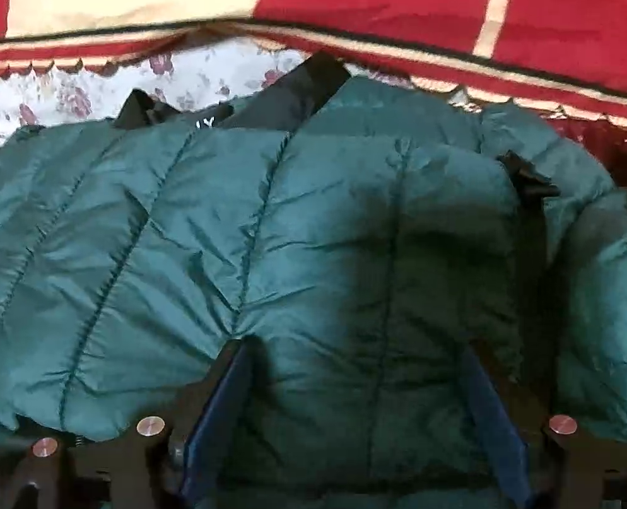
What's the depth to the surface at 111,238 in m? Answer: roughly 0.13 m
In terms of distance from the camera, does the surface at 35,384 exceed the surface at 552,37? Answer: no
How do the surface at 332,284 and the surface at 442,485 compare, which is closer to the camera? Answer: the surface at 442,485
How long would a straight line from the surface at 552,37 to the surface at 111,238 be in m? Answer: roughly 0.26 m
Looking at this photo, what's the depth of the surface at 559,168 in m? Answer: roughly 0.15 m
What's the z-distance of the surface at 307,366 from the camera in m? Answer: roughly 0.11 m
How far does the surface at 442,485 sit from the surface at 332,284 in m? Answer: roughly 0.07 m
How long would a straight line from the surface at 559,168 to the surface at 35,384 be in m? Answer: roughly 0.23 m
